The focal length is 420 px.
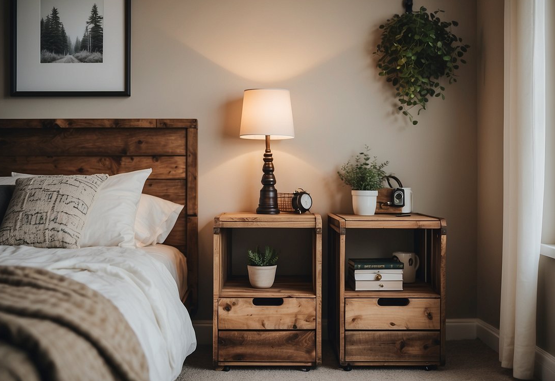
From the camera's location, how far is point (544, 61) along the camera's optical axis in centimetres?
192

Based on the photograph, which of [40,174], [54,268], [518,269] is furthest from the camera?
[40,174]

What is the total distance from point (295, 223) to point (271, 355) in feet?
2.27

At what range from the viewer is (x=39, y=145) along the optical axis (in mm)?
2572

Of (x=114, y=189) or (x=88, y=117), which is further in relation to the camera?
(x=88, y=117)

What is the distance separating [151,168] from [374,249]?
148 centimetres

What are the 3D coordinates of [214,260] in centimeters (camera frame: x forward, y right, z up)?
(216, -33, -36)

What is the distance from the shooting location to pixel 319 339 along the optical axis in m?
2.15

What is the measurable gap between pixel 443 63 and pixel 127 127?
1.98 meters

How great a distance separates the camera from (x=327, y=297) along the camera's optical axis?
263 cm

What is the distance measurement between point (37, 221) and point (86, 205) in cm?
22

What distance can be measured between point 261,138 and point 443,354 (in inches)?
61.7

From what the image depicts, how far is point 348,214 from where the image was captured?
2.58 m

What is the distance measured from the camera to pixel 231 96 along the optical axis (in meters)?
2.62

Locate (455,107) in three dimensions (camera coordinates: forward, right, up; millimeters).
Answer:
(2621, 1124, 524)

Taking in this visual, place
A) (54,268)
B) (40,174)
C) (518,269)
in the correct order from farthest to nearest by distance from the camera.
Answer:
(40,174)
(518,269)
(54,268)

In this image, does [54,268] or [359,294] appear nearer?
[54,268]

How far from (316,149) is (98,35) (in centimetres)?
154

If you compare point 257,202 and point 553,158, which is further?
point 257,202

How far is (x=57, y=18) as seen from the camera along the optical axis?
261cm

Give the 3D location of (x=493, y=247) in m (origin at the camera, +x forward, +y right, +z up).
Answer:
(2.44, 1.28, -0.34)

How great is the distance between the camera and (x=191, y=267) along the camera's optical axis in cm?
254

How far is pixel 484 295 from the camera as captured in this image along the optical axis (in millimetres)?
2543
